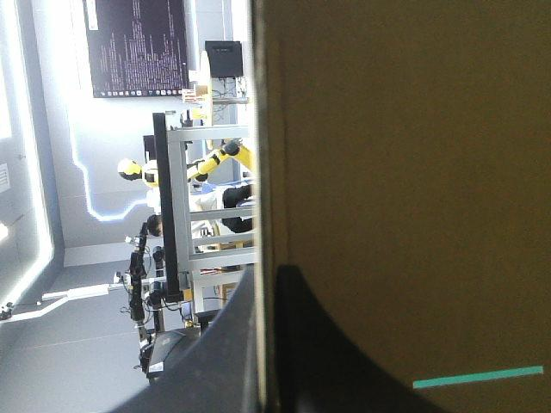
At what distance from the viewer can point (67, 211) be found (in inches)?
183.53

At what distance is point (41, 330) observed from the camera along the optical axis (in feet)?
11.21

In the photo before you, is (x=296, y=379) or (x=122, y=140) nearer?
(x=296, y=379)

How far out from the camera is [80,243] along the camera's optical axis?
4.73 m

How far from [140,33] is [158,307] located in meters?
3.62

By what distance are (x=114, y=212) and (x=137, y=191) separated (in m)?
0.33

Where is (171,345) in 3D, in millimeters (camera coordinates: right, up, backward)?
(-321, -513, -1371)

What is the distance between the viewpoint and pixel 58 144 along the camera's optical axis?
4.55 m

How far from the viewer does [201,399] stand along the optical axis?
0.197 ft

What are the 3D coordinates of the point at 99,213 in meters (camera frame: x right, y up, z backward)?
(-1.901, -0.313, -4.715)

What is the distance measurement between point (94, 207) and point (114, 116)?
102.4cm

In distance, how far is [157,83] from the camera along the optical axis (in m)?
4.66

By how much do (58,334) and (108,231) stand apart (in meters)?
1.57

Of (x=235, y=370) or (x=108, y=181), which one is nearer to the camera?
(x=235, y=370)

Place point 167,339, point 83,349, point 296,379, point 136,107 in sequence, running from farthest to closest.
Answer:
point 136,107
point 83,349
point 167,339
point 296,379

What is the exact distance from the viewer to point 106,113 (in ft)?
15.06

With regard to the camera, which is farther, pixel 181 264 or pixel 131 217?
pixel 131 217

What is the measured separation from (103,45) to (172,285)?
12.098ft

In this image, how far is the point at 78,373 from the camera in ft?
9.80

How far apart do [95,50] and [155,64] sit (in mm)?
615

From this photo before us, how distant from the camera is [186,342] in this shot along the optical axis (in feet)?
4.54

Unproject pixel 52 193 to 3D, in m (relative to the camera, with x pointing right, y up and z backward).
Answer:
(-2.331, -0.082, -4.569)

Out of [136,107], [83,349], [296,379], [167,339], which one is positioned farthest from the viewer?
[136,107]
